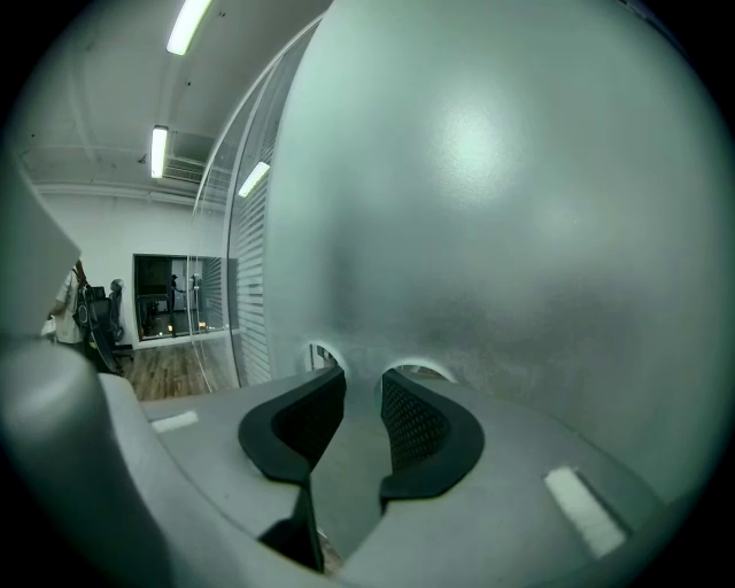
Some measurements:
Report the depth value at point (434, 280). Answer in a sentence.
That's 0.112 m.
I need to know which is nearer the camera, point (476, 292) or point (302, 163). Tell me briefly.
Point (476, 292), by the look of it.
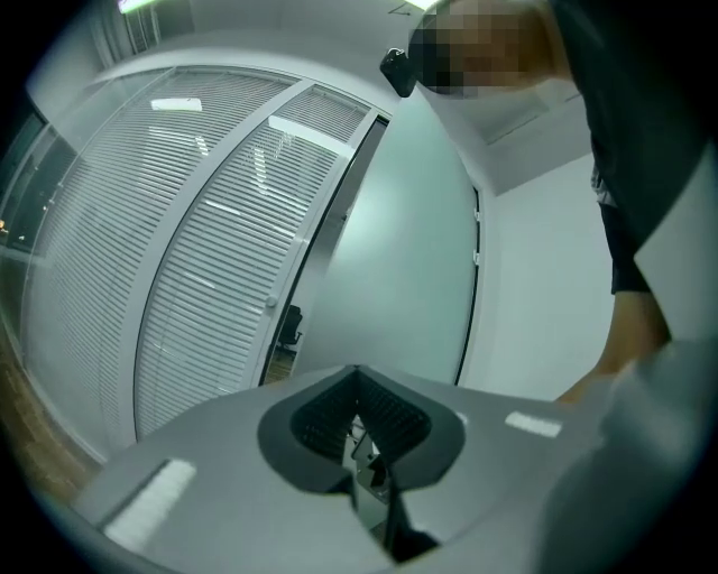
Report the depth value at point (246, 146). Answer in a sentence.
That's 0.467 m.
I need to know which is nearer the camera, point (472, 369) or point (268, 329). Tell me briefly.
Point (268, 329), by the look of it.
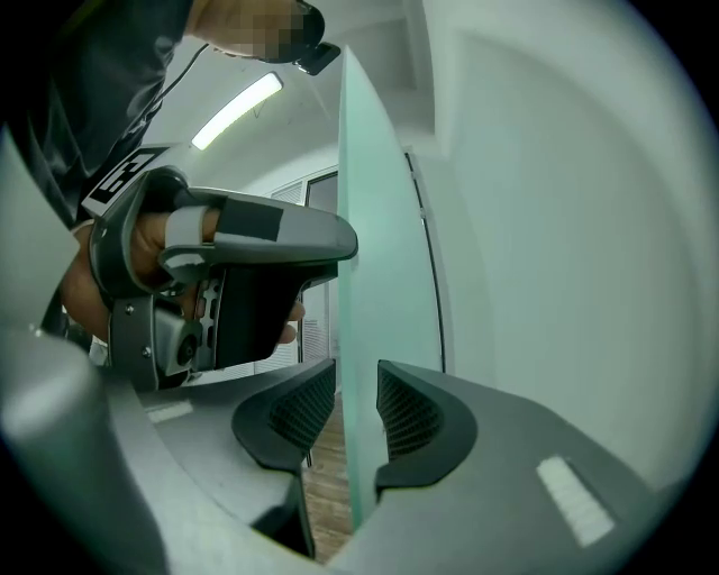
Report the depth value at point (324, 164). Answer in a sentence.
That's 1.211 m.
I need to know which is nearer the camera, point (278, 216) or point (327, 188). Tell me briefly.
Point (278, 216), by the look of it.
